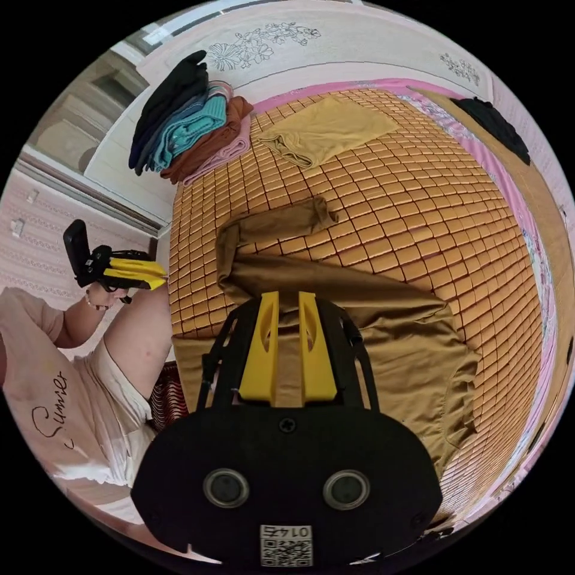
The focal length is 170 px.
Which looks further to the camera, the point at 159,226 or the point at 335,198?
the point at 159,226

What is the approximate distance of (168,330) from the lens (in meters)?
0.359

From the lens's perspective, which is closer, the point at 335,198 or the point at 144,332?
the point at 335,198

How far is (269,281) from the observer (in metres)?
0.255

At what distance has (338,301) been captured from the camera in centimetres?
21.7

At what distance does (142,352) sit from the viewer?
12.74 inches

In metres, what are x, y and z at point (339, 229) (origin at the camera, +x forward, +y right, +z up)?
(0.237, 0.077, 0.098)

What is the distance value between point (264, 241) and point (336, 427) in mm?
266

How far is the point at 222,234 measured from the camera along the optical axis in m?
0.292

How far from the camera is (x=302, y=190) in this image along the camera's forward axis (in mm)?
266

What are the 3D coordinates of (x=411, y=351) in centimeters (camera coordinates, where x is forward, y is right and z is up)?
(18.4, 16.7, -7.8)

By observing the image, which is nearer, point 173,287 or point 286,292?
point 286,292

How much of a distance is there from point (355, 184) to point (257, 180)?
0.195 metres

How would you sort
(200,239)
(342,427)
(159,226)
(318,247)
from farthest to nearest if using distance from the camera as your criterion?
(159,226) > (200,239) > (318,247) > (342,427)

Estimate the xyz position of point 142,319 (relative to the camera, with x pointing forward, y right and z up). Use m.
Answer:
(0.330, -0.373, -0.065)

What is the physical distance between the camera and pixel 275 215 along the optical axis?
0.269 meters

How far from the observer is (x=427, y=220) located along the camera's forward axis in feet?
0.638

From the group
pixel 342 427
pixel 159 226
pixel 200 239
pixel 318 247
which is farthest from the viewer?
pixel 159 226

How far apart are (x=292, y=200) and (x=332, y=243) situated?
111 millimetres

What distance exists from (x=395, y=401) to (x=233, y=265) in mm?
332

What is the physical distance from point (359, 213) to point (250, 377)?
0.261 m

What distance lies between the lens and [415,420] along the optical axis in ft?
0.531

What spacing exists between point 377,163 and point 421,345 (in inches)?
12.61
